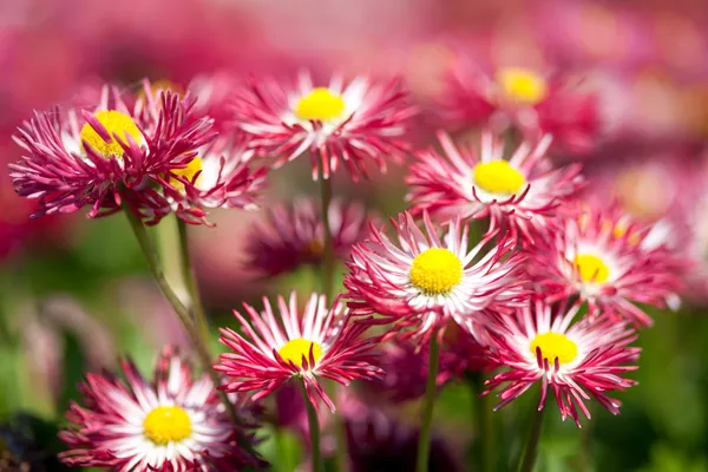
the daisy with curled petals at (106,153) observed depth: 25.9 cm.
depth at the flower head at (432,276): 25.6 cm.
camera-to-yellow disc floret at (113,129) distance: 26.2 cm.
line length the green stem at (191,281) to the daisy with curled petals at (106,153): 3.6 cm.
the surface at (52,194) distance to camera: 25.4 cm.
